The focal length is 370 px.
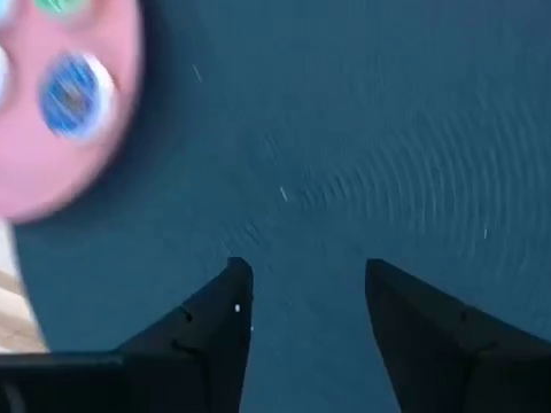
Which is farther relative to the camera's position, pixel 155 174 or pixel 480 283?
pixel 155 174

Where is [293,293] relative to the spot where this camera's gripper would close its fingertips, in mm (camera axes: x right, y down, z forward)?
(0, 30, 103)

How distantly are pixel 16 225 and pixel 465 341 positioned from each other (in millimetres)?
290

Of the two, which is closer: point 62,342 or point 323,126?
point 323,126

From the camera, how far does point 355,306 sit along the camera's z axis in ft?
0.671

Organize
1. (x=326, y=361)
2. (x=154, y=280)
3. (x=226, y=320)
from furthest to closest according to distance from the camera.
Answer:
1. (x=154, y=280)
2. (x=326, y=361)
3. (x=226, y=320)

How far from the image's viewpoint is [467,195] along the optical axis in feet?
0.616

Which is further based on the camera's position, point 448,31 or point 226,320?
point 448,31

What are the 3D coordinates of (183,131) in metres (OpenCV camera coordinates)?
(-0.055, -0.045, 0.223)

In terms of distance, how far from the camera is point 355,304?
204 mm

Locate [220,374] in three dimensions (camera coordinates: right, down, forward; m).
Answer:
(-0.010, 0.031, 0.068)

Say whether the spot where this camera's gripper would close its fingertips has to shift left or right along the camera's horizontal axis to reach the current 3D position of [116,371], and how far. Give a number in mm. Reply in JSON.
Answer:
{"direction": "left", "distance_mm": 25}

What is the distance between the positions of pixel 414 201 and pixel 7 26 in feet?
0.900

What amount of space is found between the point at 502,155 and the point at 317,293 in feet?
0.386

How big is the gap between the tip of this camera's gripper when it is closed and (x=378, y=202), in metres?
0.102

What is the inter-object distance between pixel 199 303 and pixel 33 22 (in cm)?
24.8

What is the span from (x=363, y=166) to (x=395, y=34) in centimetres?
6.9

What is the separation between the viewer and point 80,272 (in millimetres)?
247

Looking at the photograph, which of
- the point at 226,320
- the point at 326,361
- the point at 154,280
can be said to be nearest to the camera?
the point at 226,320

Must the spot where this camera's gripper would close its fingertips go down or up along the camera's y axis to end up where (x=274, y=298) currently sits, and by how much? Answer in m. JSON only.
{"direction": "down", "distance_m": 0.034}

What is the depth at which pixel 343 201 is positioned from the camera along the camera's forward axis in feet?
0.665

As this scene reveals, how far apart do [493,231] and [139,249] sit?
0.662 ft

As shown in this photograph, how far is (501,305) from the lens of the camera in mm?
187

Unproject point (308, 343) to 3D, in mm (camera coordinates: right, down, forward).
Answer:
(19, 78, 212)

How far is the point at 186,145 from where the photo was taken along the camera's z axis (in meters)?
0.223

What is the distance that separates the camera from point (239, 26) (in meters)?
0.211

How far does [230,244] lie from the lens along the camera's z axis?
0.220 m
